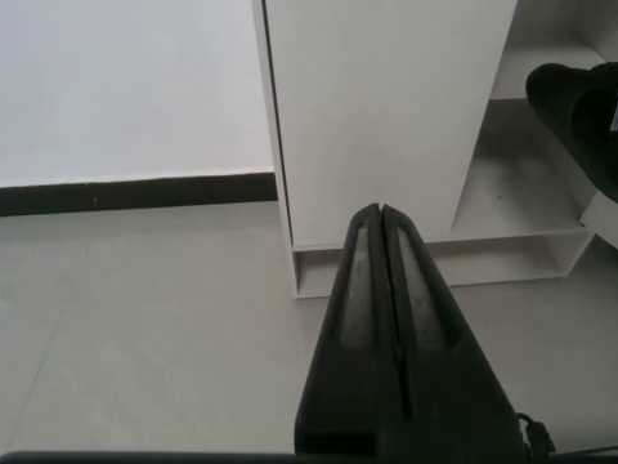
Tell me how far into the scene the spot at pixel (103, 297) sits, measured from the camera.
The camera is 79.6 centimeters from the spot at pixel (103, 297).
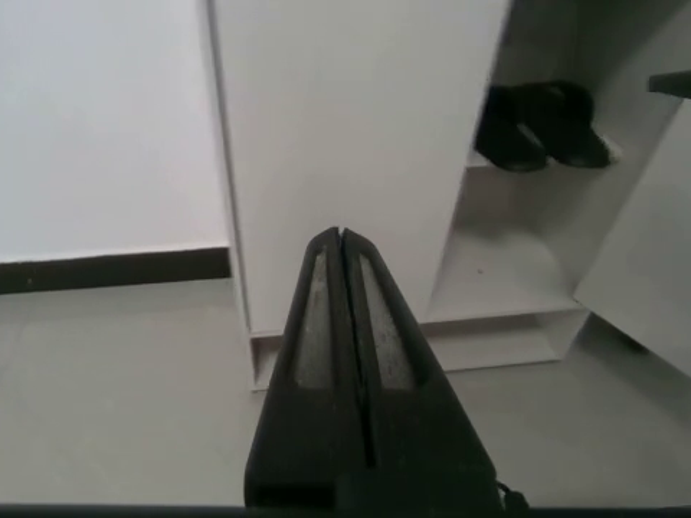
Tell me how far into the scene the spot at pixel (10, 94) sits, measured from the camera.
The camera is 63.6 centimeters from the spot at pixel (10, 94).
